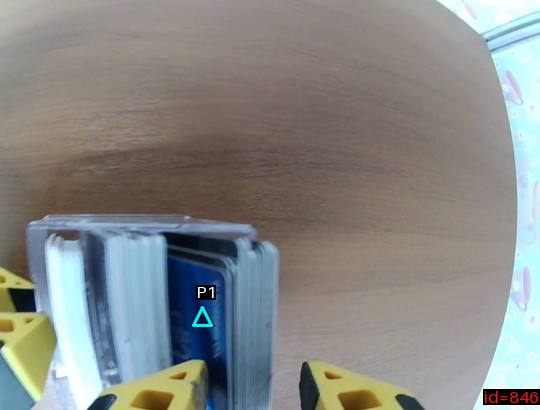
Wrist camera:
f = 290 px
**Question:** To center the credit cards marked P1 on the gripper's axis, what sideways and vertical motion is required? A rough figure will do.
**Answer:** 0.02 meters to the left, 0.02 meters up.

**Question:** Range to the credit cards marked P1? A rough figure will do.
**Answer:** 0.09 meters.

